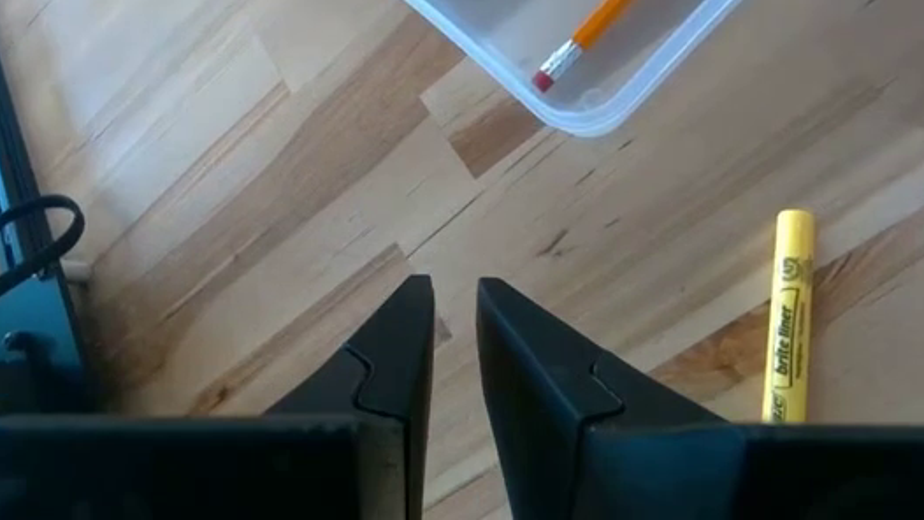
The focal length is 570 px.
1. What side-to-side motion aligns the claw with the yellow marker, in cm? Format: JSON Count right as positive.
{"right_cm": 9.6}
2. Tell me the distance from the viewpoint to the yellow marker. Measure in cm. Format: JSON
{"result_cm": 15.8}
